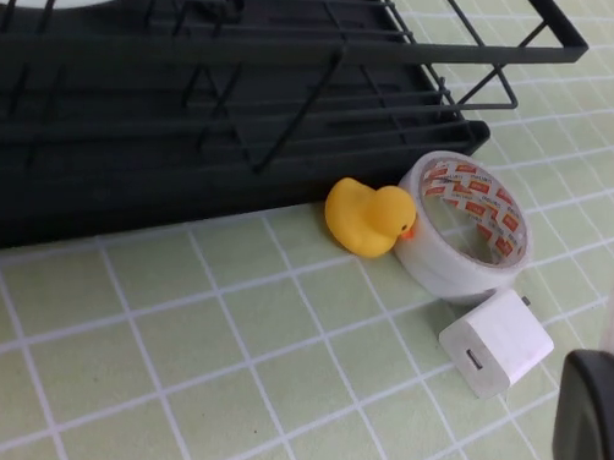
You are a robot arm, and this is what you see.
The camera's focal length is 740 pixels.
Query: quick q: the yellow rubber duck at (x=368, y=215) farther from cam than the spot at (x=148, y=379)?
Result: Yes
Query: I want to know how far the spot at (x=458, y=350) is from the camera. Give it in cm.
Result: 42.3
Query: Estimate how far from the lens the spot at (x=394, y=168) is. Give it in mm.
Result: 459
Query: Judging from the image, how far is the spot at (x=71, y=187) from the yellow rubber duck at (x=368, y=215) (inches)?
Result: 6.4
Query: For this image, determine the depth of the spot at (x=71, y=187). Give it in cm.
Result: 36.1
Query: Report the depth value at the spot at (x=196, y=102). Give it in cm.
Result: 42.8
